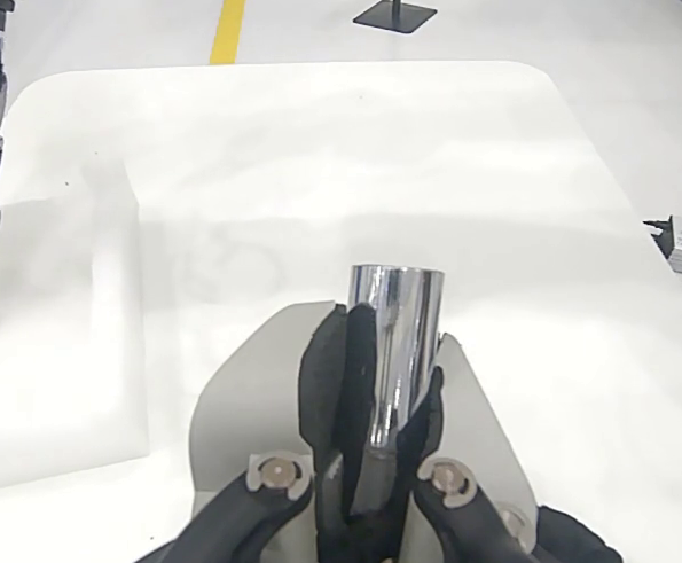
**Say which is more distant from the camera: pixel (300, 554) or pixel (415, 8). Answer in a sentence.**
As for pixel (300, 554) and pixel (415, 8), the farther away is pixel (415, 8).

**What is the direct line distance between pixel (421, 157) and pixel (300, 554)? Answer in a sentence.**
A straight line from pixel (421, 157) to pixel (300, 554) would be 0.487 metres long.

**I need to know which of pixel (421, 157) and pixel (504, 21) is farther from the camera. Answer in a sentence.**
Of pixel (421, 157) and pixel (504, 21), the more remote from the camera is pixel (504, 21).

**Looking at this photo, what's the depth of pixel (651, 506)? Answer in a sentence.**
In camera coordinates, pixel (651, 506) has a depth of 0.291 metres.

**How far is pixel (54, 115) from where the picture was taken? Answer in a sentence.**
Pixel (54, 115) has a depth from the camera of 0.591 metres.

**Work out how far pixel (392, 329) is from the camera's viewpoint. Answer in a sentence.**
The range from the camera to pixel (392, 329) is 0.108 metres.

